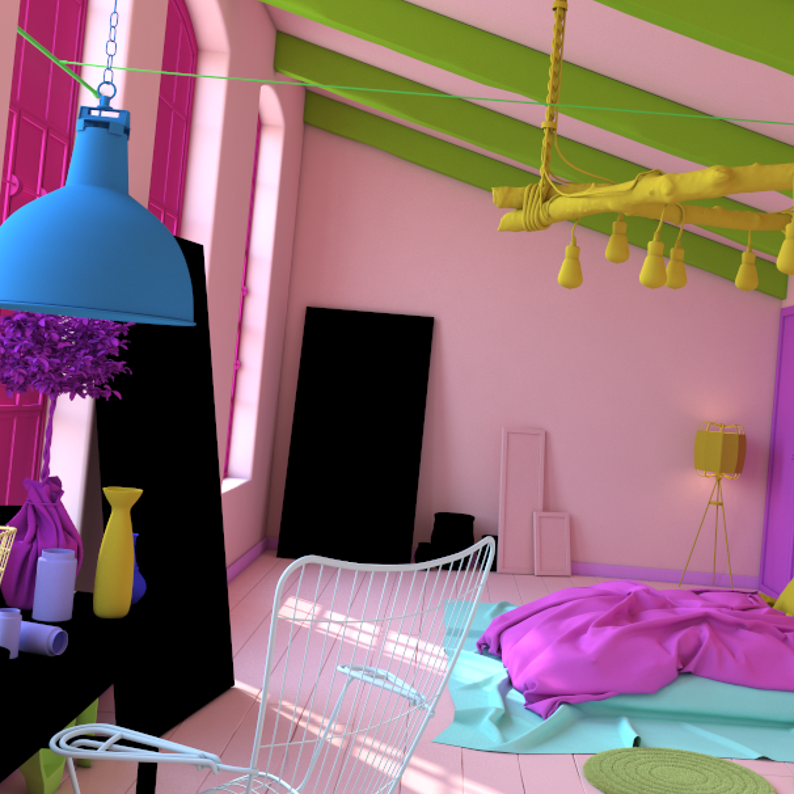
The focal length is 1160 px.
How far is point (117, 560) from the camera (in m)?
3.47
